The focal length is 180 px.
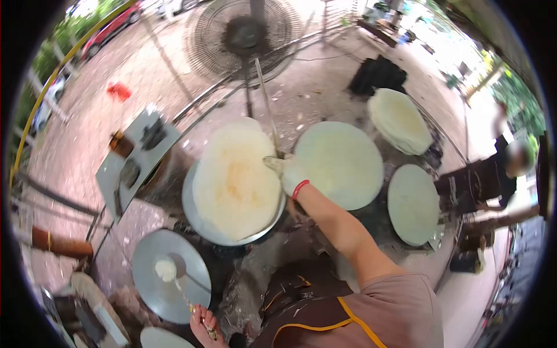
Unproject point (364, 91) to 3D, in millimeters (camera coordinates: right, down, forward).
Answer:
(1012, -1015, 1777)

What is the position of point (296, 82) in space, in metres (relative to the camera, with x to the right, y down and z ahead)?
(0.202, -1.170, 1.979)

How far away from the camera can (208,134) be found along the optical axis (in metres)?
1.587

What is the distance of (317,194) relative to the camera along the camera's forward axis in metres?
0.405

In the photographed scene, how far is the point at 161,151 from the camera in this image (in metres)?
0.573

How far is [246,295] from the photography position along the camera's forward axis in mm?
1192

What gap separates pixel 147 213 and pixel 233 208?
55.44 inches

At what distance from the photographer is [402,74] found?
1.470 metres

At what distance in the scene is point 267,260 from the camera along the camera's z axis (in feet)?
4.133

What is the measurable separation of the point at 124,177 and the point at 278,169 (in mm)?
638

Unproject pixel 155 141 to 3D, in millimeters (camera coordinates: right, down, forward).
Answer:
(-490, -138, 567)

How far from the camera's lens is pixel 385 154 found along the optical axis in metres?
1.496

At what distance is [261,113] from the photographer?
5.710ft

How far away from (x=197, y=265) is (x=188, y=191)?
284 mm

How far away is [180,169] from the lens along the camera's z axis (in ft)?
2.464
